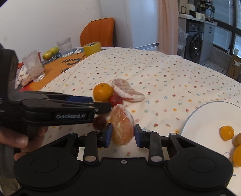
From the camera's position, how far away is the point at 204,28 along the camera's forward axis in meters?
1.19

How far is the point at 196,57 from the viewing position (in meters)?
1.46

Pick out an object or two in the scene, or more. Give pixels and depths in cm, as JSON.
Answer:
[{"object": "white plate", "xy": [196, 114], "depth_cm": 13.5}, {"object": "yellow tape roll", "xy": [92, 46], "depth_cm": 42.1}, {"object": "peeled pomelo segment", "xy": [122, 124], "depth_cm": 13.1}]

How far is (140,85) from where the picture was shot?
0.834ft

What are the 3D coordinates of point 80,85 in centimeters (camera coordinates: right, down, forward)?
(-11.8, -3.8, 28.6)

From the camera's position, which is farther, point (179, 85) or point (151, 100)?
point (179, 85)

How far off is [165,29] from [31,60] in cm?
107.8

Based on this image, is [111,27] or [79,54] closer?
[79,54]

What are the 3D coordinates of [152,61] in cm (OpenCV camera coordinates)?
(8.9, -12.0, 33.4)

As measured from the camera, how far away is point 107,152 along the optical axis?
15.1 cm

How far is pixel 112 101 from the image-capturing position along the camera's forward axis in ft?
0.67

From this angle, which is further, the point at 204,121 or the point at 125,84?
the point at 125,84

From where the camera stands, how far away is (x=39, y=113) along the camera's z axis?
0.261 feet

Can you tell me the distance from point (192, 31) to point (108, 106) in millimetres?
1597

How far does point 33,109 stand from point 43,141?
0.14 m

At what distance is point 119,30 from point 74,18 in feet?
1.79

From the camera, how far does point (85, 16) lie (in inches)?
36.51

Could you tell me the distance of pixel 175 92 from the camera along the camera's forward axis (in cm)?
22.5
